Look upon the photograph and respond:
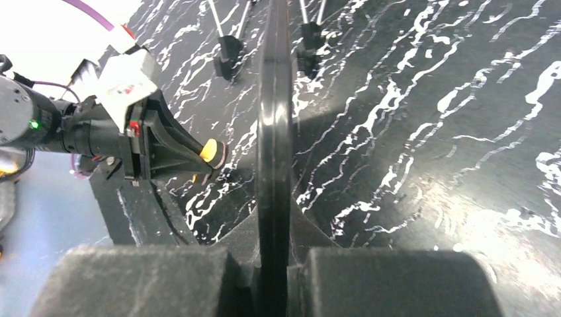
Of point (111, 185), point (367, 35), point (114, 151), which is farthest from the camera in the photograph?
point (111, 185)

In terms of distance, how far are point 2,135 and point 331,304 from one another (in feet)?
0.958

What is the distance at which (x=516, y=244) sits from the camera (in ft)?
0.786

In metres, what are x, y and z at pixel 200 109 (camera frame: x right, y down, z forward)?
(-0.138, -0.089, 0.488)

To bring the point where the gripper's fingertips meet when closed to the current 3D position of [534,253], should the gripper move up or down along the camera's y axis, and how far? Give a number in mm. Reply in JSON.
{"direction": "down", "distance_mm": 58}

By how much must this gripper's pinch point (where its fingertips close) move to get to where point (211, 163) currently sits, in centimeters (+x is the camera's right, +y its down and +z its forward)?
(-8.0, -1.5, 21.2)

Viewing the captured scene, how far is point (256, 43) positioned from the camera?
469 millimetres

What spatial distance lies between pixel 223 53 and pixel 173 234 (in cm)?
29.8

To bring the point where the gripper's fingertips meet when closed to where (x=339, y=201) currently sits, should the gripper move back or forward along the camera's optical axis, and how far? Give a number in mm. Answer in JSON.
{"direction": "forward", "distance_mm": 176}

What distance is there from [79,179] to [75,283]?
0.714 metres

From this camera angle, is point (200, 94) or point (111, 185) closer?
point (200, 94)

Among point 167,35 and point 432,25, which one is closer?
point 432,25

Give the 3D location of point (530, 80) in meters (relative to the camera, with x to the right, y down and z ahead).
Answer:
(0.236, -0.077, 0.268)

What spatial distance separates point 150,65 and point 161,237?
286 millimetres

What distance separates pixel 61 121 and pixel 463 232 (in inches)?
15.63

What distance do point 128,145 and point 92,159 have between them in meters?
0.375

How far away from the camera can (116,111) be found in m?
0.267

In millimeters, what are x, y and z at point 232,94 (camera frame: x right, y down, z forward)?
(-78, -108, 460)

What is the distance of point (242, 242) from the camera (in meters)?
0.083

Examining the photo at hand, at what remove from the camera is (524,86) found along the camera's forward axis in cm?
26.9

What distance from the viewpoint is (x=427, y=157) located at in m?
0.294

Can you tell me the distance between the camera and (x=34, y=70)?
28.16 inches

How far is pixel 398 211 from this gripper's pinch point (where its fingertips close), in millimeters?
195

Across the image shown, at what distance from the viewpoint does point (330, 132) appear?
1.167ft

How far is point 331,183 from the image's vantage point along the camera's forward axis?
0.336 m

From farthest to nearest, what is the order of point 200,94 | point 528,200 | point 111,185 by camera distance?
point 111,185
point 200,94
point 528,200
